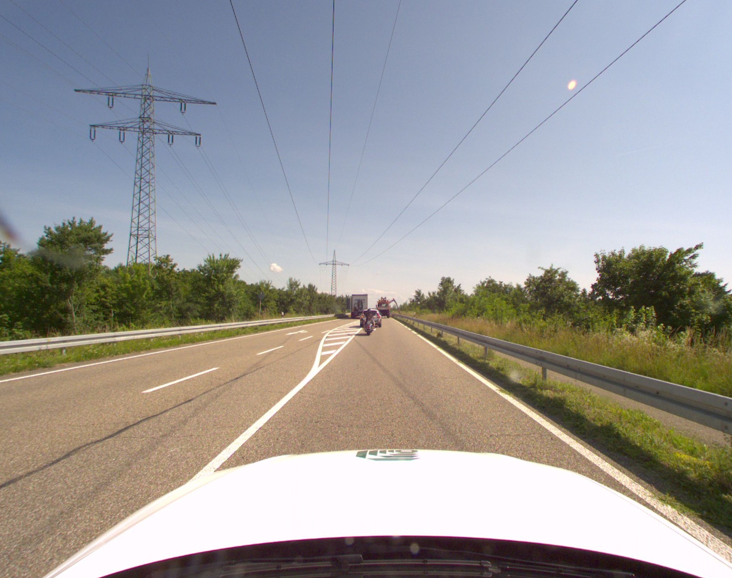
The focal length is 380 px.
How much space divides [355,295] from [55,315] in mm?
44123

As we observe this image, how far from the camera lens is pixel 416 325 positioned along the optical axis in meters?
32.0

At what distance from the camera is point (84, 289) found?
19.6m

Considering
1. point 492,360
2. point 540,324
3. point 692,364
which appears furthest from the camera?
point 540,324

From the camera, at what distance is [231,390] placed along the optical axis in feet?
24.1

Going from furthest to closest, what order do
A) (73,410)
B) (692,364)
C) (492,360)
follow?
(492,360) → (692,364) → (73,410)

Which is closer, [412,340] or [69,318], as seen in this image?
[412,340]

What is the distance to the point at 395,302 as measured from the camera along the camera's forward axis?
72.5 metres

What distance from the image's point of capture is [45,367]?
33.4 ft

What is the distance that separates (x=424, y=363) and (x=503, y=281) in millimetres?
42273

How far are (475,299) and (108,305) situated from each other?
28887mm

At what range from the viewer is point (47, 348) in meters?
10.6

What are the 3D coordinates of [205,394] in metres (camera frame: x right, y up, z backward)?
(-2.92, -1.93, -6.98)

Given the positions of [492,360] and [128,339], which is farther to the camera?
[128,339]

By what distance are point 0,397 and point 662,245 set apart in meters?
28.5

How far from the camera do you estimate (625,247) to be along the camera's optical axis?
24788 millimetres

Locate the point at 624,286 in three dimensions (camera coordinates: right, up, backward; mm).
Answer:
(16288, 162, -23121)

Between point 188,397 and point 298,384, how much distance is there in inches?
78.9

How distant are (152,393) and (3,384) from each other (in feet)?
12.7

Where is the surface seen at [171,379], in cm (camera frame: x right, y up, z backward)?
(-434, -201, -857)

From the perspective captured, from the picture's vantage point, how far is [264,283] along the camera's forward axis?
50846 mm

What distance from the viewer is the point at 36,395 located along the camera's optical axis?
705 centimetres
